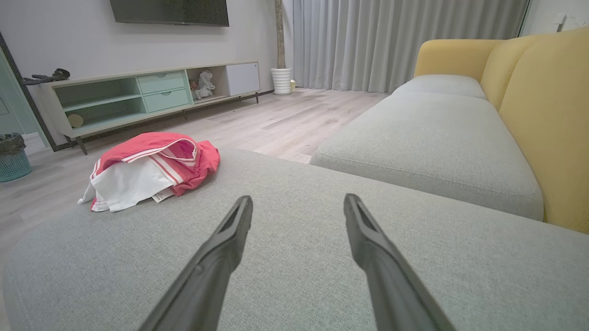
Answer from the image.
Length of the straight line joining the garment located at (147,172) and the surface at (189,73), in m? I get 2.510 metres.
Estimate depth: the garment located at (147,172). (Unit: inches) The camera is 15.2 inches from the garment located at (147,172).
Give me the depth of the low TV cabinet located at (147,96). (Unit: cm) Depth: 187.6 centimetres.
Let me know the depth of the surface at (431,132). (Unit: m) Roughly 0.676 metres from the viewpoint.
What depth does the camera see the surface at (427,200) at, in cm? Maybe 37.5 centimetres.
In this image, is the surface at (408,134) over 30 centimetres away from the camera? Yep
